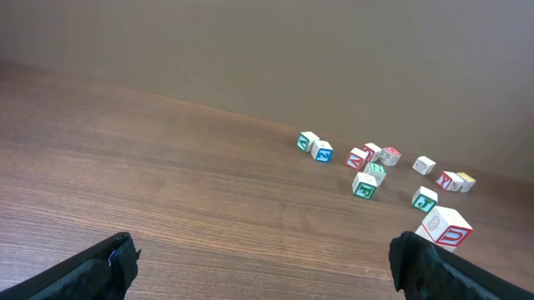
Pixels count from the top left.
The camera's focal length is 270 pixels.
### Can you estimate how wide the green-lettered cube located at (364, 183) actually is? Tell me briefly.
My estimate is 3.8 cm.

